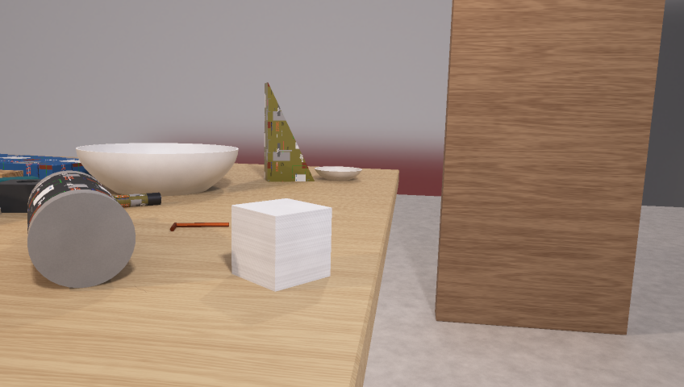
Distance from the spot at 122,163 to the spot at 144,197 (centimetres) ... 6.1cm
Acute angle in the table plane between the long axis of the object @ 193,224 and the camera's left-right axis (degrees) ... 10 deg
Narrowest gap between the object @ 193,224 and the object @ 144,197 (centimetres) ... 11.3cm
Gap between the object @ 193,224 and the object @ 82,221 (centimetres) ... 5.5cm
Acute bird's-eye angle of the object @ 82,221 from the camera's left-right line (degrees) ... 59 deg
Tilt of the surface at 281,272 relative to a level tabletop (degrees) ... 90 deg
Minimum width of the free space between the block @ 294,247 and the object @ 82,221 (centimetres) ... 5.9cm
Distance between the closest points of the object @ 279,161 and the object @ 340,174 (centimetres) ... 1.2cm
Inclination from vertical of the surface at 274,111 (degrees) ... 0 deg
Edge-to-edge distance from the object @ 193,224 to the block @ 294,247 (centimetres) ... 12.7cm
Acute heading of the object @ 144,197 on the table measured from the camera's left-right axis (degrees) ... 36 deg
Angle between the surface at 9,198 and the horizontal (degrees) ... 90 deg
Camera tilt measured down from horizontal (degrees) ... 9 deg
